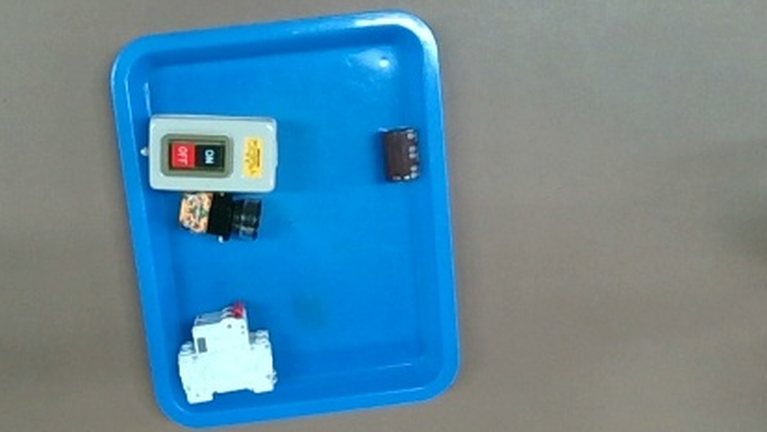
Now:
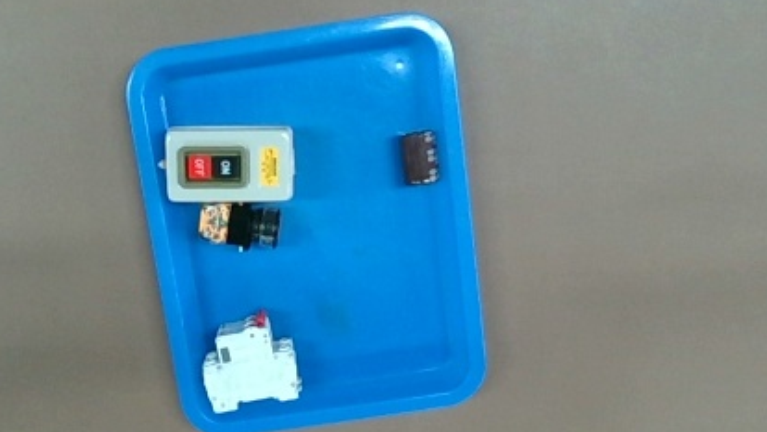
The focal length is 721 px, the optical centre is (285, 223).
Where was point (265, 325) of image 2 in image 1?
[243, 316]
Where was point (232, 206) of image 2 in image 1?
[213, 196]
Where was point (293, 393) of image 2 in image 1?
[268, 385]
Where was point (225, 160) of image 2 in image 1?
[209, 149]
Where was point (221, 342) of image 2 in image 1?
[198, 332]
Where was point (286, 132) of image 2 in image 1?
[270, 124]
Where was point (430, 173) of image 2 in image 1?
[411, 169]
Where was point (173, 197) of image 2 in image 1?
[154, 185]
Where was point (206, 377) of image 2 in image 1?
[181, 367]
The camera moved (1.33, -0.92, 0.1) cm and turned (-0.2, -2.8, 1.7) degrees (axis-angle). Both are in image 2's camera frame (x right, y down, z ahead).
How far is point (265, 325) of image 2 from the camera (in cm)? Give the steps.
Match in image 1: (243, 316)
Lens distortion: small
Corrected for the turn = (243, 316) rotated by (0.2, 2.8, -1.7) degrees = (281, 314)
Parallax in x = 281 - 265 = 16 px
Pixels from centre = 281 - 285 = -4 px
Depth = (focal length · move right - pixels from centre · move ahead) / parallax = (721 · 1.33 - (-4) · 0.1) / 16 = (958.93 - (-0.4)) / 16 = 959.33 / 16 = 60.0 cm
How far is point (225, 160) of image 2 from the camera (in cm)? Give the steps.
Match in image 1: (209, 149)
Lens distortion: small
Corrected for the turn = (209, 149) rotated by (0.2, 2.8, -1.7) degrees = (242, 149)
Parallax in x = 242 - 225 = 17 px
Pixels from centre = 242 - 285 = -43 px
Depth = (focal length · move right - pixels from centre · move ahead) / parallax = (721 · 1.33 - (-43) · 0.1) / 17 = (958.93 - (-4.3)) / 17 = 963.23 / 17 = 56.7 cm
